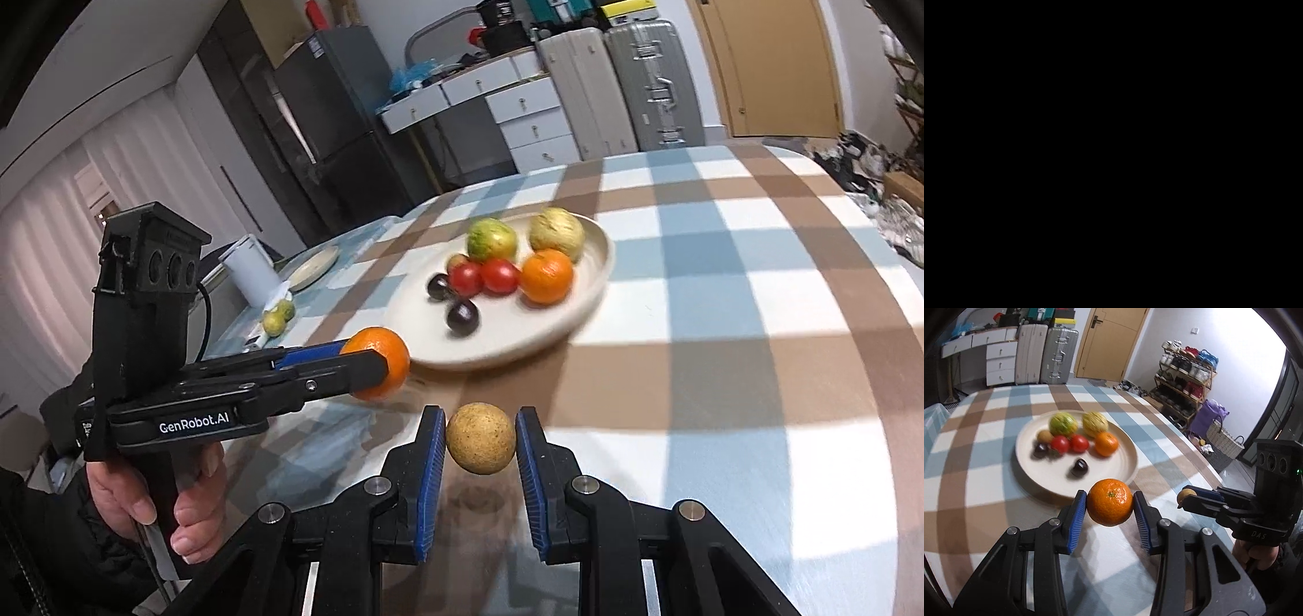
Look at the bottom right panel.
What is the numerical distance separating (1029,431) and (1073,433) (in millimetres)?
81

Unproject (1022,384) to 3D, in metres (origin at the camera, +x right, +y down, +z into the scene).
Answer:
(-1.035, -0.851, 1.338)

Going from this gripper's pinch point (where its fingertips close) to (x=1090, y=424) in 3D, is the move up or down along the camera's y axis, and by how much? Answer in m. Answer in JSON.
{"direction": "up", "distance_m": 0.093}

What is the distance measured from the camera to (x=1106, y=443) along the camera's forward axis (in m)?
0.24

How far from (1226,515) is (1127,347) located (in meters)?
2.89

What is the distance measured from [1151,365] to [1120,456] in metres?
2.49

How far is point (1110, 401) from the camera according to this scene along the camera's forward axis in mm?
463

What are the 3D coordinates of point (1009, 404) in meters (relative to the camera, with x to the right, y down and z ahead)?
(-0.265, -0.140, 0.301)

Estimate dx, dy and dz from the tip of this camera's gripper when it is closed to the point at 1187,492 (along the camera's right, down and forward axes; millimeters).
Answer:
(97, 9, 30)

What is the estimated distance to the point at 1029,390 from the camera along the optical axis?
38.0 cm

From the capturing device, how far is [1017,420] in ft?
0.87

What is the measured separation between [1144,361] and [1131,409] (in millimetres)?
2367

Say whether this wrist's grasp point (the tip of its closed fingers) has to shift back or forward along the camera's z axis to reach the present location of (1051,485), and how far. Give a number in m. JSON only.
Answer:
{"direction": "forward", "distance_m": 0.052}

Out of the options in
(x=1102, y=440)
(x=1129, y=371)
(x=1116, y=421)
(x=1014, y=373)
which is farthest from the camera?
(x=1129, y=371)

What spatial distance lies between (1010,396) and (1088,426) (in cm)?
28.8

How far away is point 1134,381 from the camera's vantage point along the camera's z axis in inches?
97.41

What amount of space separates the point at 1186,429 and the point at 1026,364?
79.56 inches

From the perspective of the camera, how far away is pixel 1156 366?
199.4 centimetres

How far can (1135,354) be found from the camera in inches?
88.96

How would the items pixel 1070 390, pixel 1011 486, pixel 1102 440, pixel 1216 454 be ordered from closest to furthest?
pixel 1011 486 < pixel 1102 440 < pixel 1070 390 < pixel 1216 454

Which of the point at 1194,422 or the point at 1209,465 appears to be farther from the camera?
the point at 1194,422

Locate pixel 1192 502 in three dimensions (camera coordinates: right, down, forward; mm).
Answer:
(95, 53, 143)

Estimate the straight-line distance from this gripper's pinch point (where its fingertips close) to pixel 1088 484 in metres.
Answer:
0.09

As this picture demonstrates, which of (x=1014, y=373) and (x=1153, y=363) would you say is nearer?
(x=1014, y=373)

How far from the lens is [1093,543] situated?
0.501 feet

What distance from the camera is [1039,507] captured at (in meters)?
0.16

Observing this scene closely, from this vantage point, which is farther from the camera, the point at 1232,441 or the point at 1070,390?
the point at 1232,441
